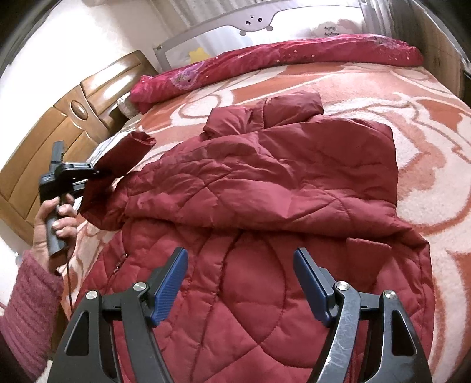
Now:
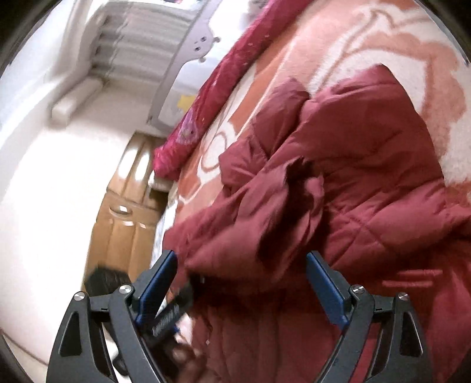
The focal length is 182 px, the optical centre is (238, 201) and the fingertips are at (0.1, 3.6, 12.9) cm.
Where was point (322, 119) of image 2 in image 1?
[332, 127]
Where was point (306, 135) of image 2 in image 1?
[313, 130]
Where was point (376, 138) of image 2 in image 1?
[362, 159]
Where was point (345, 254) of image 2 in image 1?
[318, 211]
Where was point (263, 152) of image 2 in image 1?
[263, 124]
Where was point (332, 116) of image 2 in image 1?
[341, 130]
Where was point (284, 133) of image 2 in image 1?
[290, 121]
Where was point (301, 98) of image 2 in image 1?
[317, 110]
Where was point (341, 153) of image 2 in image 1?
[331, 155]
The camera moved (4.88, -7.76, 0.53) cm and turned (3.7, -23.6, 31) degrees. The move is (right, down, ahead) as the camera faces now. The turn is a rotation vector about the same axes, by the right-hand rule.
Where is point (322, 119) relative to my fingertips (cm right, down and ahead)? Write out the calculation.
Same point in image 1: (332, 127)
Lens distortion: too large to triangulate
Estimated depth ~ 14.9 cm
Right of the camera ~ 8.1 cm
Down from the camera ~ -7.9 cm
Offset = (right, down, depth) - fingertips = (8.1, -7.9, 14.9) - (0.1, 3.6, 12.9) = (8.0, -11.5, 2.0) cm
If I closed now, would that point be between the fingertips? no
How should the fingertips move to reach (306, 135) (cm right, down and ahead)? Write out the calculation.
Same point in image 1: (313, 130)
Lens distortion: too large to triangulate
Estimated depth ~ 17.2 cm
Right of the camera ~ 7.1 cm
Down from the camera ~ -6.9 cm
Offset = (right, down, depth) - fingertips = (7.1, -6.9, 17.2) - (0.1, 3.6, 12.9) = (7.0, -10.5, 4.3) cm
If I closed now, would that point be between the fingertips? no
